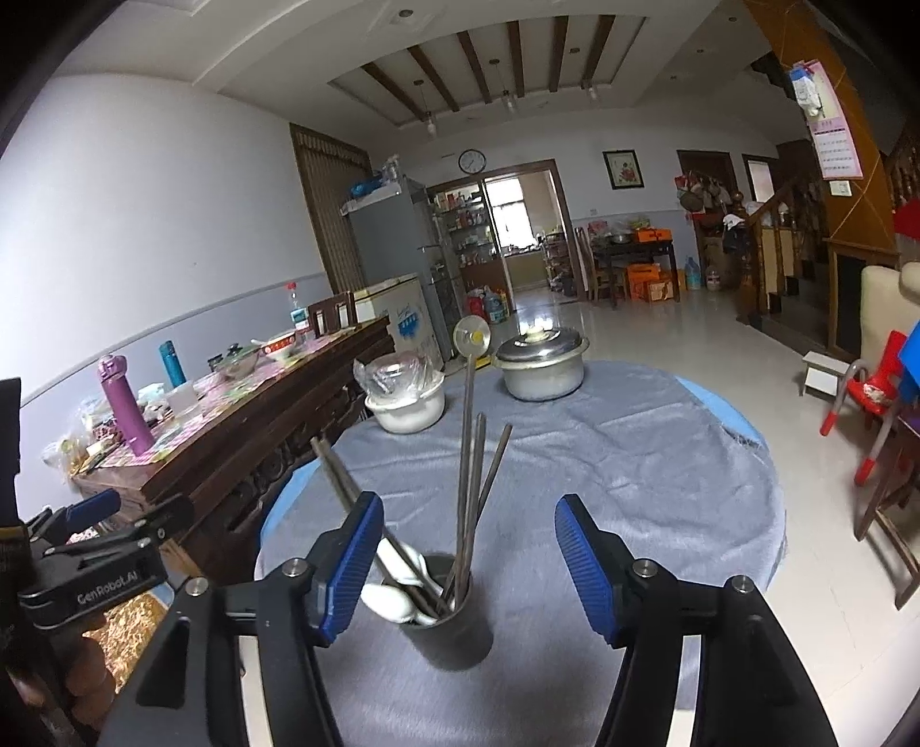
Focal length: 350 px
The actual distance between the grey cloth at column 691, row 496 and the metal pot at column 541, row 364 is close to 388 mm.
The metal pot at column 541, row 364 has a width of 180 mm.
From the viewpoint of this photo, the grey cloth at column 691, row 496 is 379 mm away.
